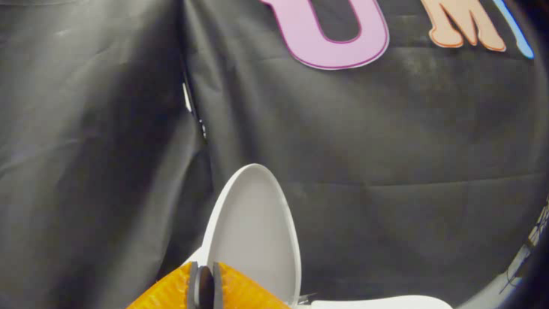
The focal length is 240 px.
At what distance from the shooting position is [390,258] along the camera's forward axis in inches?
20.26

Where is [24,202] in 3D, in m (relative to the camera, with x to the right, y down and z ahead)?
(-0.308, 0.074, 0.175)

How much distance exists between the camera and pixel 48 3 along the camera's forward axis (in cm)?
19.9

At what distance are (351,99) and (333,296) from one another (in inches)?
23.20

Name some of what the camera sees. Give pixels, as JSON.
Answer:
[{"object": "white oval plastic toilet lid", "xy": [254, 233]}]

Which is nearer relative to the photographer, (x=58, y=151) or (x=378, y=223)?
(x=58, y=151)

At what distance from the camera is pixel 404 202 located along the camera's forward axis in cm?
48.8

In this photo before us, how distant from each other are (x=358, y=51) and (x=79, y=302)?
743 millimetres

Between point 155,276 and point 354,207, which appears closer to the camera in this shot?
point 155,276

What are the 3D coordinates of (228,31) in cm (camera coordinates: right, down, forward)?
(-9.5, -35.5, 53.2)

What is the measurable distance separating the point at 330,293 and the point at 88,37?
0.895 m

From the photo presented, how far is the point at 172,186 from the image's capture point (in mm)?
418

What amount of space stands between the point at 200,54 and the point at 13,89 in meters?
0.444

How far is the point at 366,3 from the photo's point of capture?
1.409 feet

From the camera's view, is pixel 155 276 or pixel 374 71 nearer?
pixel 155 276

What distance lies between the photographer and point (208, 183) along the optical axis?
1.766ft

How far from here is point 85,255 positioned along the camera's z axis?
0.240 metres

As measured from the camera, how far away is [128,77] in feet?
1.173
